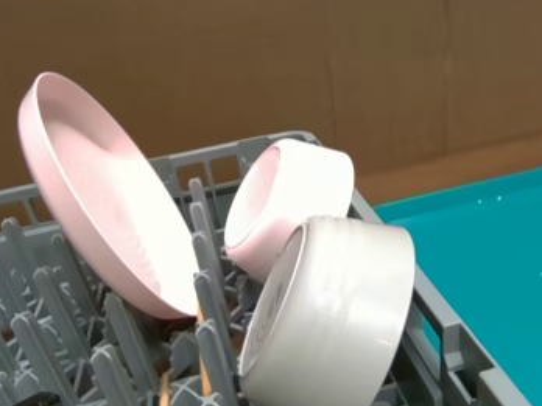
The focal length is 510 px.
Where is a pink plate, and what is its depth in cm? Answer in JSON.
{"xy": [112, 204], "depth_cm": 37.1}
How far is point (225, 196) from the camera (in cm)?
50.4
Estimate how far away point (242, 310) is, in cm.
39.5
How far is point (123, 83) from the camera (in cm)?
54.0
